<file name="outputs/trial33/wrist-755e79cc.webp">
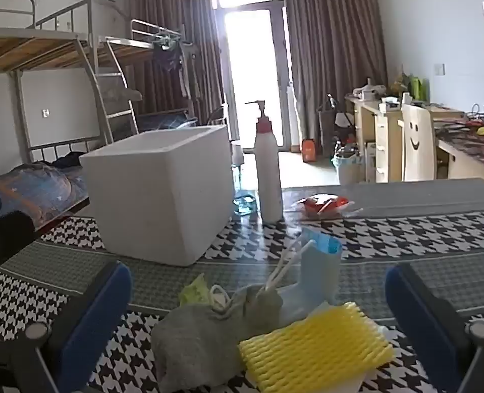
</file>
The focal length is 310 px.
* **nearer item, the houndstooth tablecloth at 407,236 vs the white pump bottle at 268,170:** The houndstooth tablecloth.
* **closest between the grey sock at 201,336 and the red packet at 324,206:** The grey sock.
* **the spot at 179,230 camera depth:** 39.6 centimeters.
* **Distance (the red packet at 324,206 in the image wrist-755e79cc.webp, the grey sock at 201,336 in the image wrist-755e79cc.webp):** 33.0 centimeters.
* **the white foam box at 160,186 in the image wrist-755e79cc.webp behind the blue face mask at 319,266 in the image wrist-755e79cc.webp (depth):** 11.8 centimeters.
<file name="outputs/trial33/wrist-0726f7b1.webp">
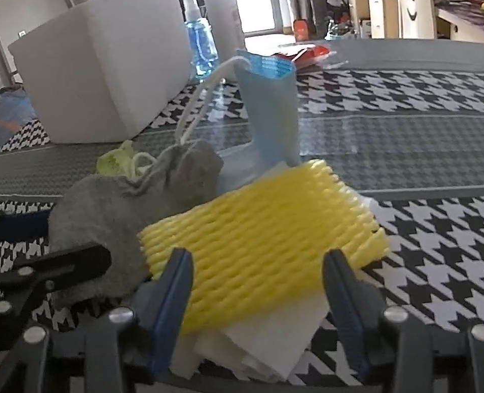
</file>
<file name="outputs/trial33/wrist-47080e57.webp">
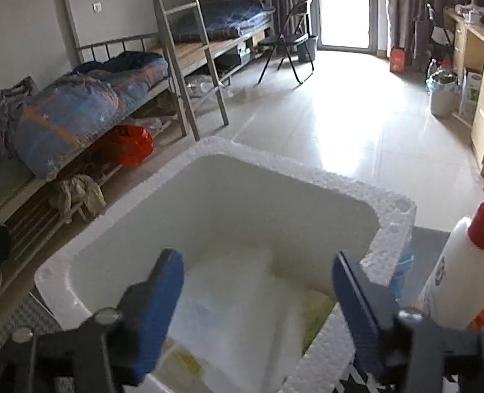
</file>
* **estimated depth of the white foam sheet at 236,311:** 23.9 centimeters.
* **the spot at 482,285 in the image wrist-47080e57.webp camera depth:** 14.7 centimeters.
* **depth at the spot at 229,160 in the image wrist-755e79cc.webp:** 50.6 centimeters.
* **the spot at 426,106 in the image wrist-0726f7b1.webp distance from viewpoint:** 26.5 centimeters.
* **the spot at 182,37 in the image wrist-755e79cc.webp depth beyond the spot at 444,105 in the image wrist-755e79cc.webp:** 176.5 centimeters.
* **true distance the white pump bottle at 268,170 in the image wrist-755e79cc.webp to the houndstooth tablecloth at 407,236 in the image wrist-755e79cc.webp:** 23.8 centimeters.
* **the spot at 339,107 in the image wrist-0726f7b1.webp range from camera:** 29.5 centimeters.
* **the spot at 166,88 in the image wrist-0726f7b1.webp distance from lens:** 34.1 centimeters.
